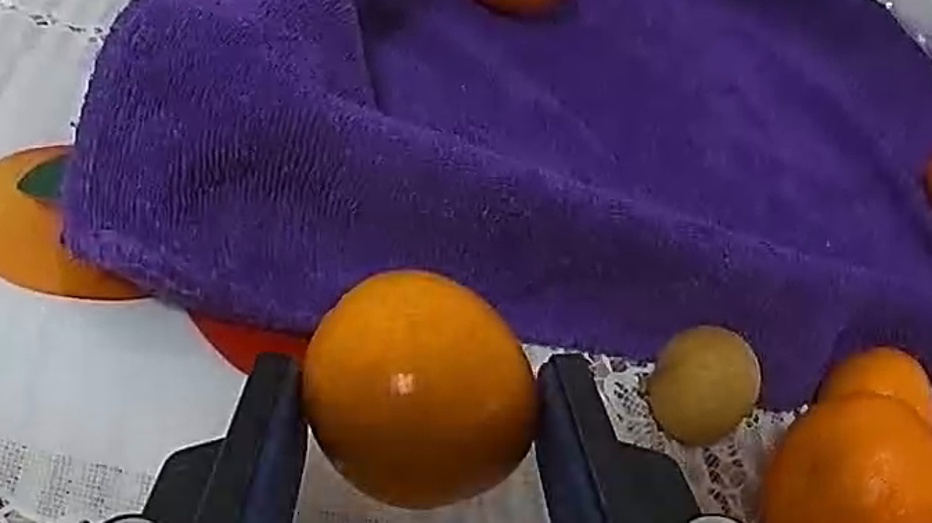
With the gripper opened to 1.7 centimetres, will the round glossy orange citrus fruit at (420, 408) fit between the fingers? (Y/N) N
Which one is more in the foreground, the round glossy orange citrus fruit at (420, 408) or the purple terry towel at (712, 140)? The round glossy orange citrus fruit
